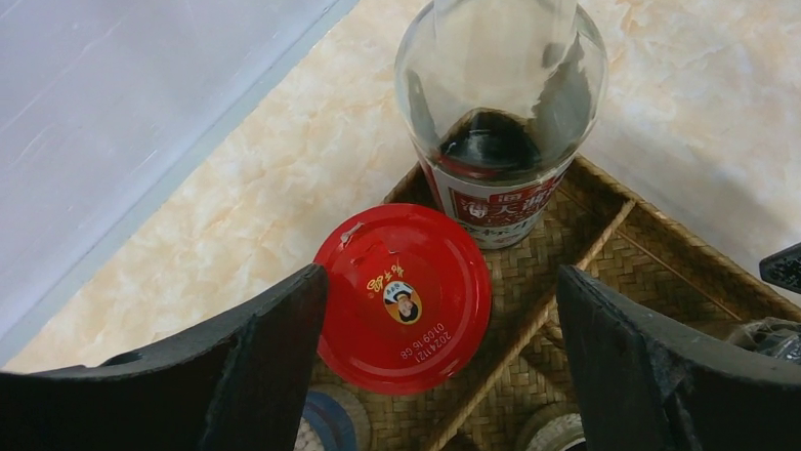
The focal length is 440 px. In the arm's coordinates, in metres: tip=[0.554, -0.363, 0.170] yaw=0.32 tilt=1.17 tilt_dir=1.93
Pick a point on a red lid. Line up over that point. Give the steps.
Red lid: pixel (401, 256)
Spot straight below the gripper: (439, 278)
Offset right in the picture ≈ -0.013 m
Offset up in the picture ≈ 0.006 m
Picture right, in the arm's axes = (cos(yaw), sin(yaw)) = (cos(0.32), sin(0.32)) = (0.949, 0.315)
Picture up, in the arm's axes = (-sin(yaw), cos(yaw)) = (-0.315, 0.949)
Move = offset right × picture right + offset up × picture up = -0.013 × (0.949, 0.315) + 0.006 × (-0.315, 0.949) = (-0.014, 0.002) m
New position = tip + move = (0.554, -0.363) + (-0.014, 0.002) = (0.540, -0.361) m
Length of the move = √((-0.014)² + 0.002²) = 0.014 m
Lined up before the move (within 0.02 m)? 0.014 < 0.02, so yes
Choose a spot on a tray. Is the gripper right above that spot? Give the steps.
Tray: pixel (452, 425)
Spot straight below the gripper: (439, 278)
Offset right in the picture ≈ -0.002 m
Offset up in the picture ≈ -0.058 m
Picture right, in the arm's axes = (cos(yaw), sin(yaw)) = (cos(0.32), sin(0.32)) = (0.949, 0.315)
Picture up, in the arm's axes = (-sin(yaw), cos(yaw)) = (-0.315, 0.949)
Move = offset right × picture right + offset up × picture up = -0.002 × (0.949, 0.315) + (-0.058) × (-0.315, 0.949) = (0.016, -0.056) m
New position = tip + move = (0.554, -0.363) + (0.016, -0.056) = (0.570, -0.419) m
Length of the move = √(0.016² + (-0.056)²) = 0.058 m
Lined up (within 0.02 m)? 0.058 ≥ 0.02, so no
